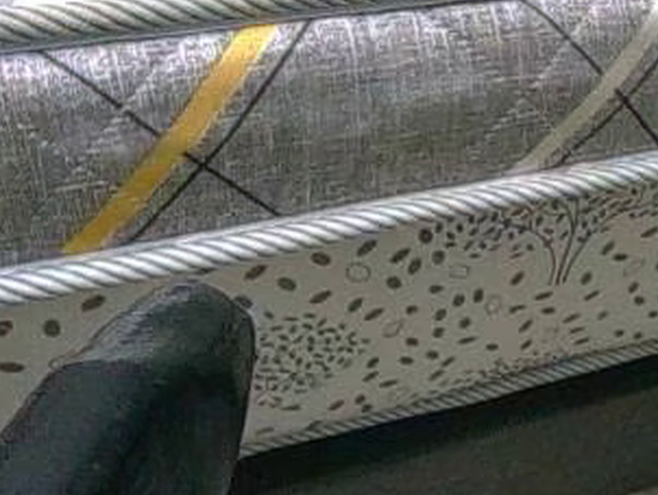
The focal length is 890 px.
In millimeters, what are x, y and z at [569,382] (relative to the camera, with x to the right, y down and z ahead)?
(126, 71, 450)

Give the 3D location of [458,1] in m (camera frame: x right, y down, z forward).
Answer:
(0.043, -0.081, 0.292)

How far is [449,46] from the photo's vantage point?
0.289 meters

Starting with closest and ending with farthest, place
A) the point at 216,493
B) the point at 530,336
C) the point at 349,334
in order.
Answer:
the point at 216,493, the point at 349,334, the point at 530,336

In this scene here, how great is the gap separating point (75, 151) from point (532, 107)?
148mm

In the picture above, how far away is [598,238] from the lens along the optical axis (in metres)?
0.350

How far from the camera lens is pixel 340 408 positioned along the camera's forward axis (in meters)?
0.396

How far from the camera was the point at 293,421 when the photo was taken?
39.5cm

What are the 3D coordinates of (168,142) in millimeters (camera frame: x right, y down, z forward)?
(-46, -30, 274)

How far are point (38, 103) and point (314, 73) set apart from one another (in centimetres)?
7.9

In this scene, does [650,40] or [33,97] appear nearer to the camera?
[33,97]

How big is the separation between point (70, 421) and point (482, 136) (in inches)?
9.85

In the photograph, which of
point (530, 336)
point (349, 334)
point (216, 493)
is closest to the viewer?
point (216, 493)

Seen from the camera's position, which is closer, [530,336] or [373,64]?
[373,64]

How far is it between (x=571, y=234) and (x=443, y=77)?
0.092 metres

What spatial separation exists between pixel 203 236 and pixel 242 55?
0.059 meters

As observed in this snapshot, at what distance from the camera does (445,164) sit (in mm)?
304

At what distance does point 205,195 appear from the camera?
28.5cm

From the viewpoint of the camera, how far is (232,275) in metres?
0.305

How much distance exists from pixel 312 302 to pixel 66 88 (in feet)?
0.365

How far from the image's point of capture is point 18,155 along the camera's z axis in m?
0.265

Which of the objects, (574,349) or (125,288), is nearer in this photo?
(125,288)

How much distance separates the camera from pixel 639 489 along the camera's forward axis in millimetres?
629
